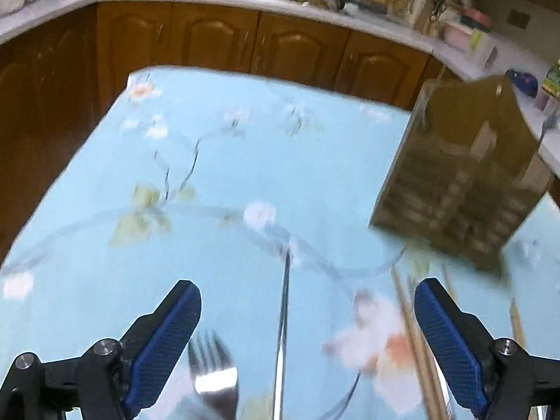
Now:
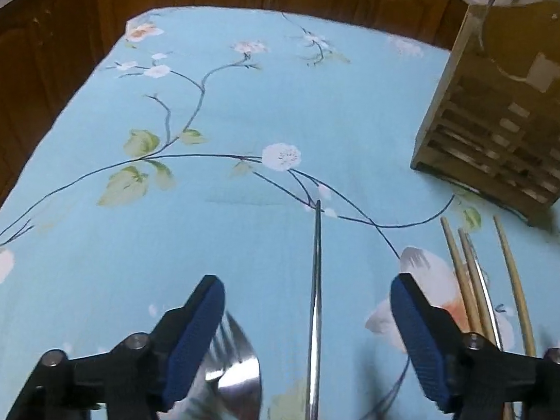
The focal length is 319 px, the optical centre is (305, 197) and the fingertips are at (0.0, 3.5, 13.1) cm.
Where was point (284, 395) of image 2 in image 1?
[255, 398]
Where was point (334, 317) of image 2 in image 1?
[296, 342]
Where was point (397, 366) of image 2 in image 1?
[348, 380]
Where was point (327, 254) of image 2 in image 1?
[293, 294]
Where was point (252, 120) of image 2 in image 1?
[237, 182]
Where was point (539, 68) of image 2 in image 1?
[482, 136]
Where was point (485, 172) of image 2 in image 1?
[433, 228]
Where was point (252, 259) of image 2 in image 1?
[233, 296]
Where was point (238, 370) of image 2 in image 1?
[219, 376]
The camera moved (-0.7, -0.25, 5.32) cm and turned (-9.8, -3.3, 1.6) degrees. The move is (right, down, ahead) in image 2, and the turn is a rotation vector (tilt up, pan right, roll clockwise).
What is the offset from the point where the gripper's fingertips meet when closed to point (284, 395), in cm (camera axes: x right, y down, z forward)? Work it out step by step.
In image 1: (255, 398)
Lens distortion: too large to triangulate
Depth ≈ 13.9 cm
Right of the camera ≈ -1.1 cm
Down from the camera ≈ 10.0 cm
From the fingertips = (right, down, depth) - fingertips = (-1.1, 10.0, 13.9) - (0.0, 3.5, 13.1) = (-1.1, 6.5, 0.8) cm
Would the fingertips close on that exact spot? no
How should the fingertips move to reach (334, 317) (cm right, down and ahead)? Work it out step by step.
In image 1: (296, 342)
Lens distortion: too large to triangulate
Depth ≈ 17.1 cm
Right of the camera ≈ 1.6 cm
Down from the camera ≈ 6.8 cm
From the fingertips = (right, down, depth) - fingertips = (1.6, 6.8, 17.1) - (0.0, 3.5, 13.1) = (1.6, 3.3, 4.0) cm
Would the fingertips close on that exact spot? no
